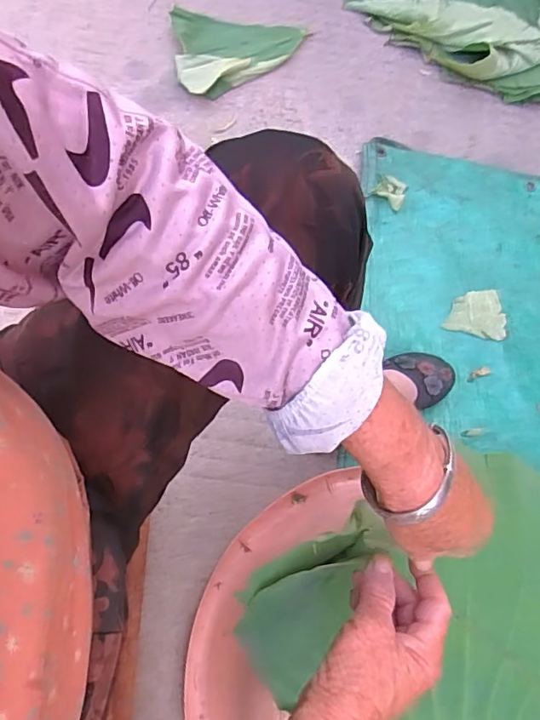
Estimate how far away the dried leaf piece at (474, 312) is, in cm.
79.0
